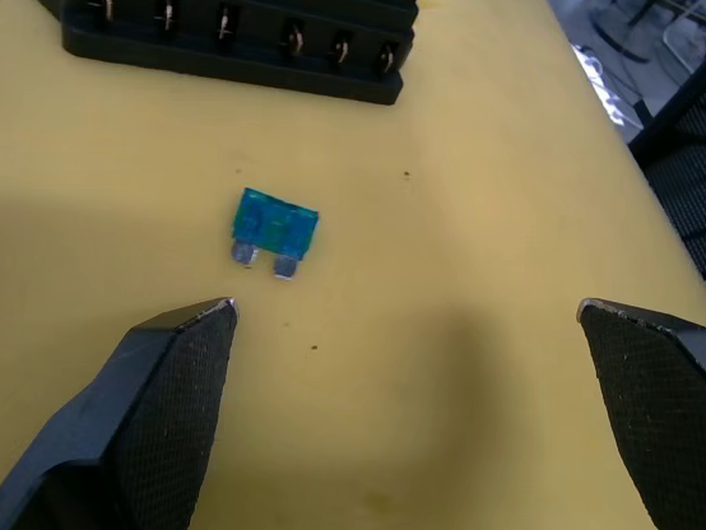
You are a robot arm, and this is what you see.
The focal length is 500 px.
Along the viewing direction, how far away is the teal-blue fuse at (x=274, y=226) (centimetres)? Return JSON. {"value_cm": 11.2}
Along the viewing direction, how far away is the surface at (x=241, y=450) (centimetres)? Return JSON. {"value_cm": 9.1}
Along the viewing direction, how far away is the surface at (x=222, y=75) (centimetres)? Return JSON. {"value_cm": 14.0}
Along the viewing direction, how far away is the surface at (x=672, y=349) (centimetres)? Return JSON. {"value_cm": 7.3}
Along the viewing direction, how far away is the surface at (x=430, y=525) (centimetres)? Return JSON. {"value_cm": 9.6}
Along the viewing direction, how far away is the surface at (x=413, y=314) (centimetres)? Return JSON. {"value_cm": 12.2}
